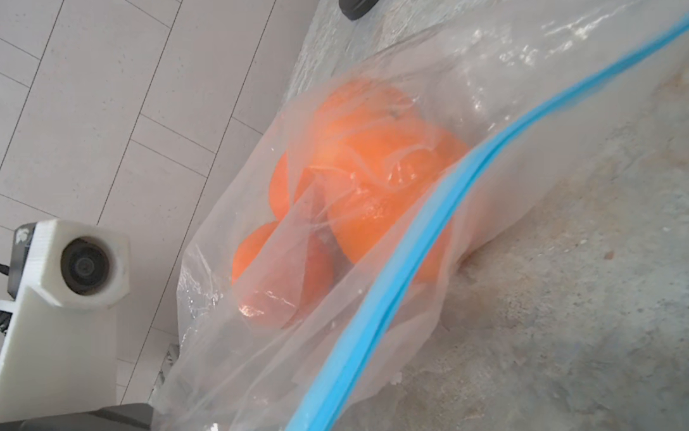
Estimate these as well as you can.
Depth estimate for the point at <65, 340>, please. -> 16.0 centimeters from the camera.
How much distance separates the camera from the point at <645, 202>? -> About 18.4 centimeters.
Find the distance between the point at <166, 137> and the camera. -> Close to 64.3 centimeters.
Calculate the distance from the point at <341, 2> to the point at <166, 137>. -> I'd say 31.3 centimeters.
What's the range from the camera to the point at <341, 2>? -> Roughly 53.1 centimeters from the viewpoint.
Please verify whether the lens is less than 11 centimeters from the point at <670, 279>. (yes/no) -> no
